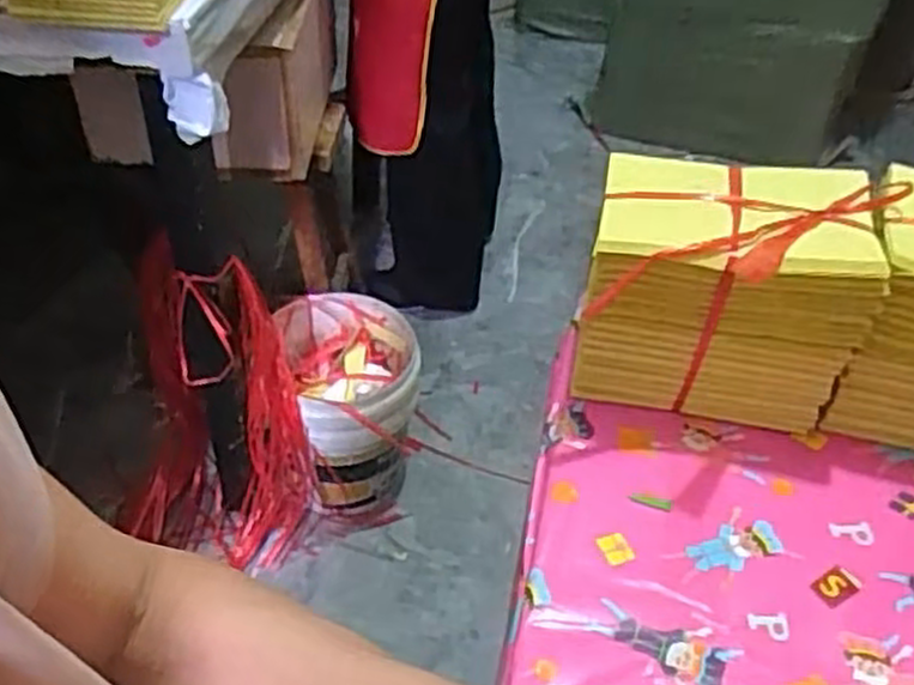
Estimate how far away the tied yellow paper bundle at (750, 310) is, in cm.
63.0
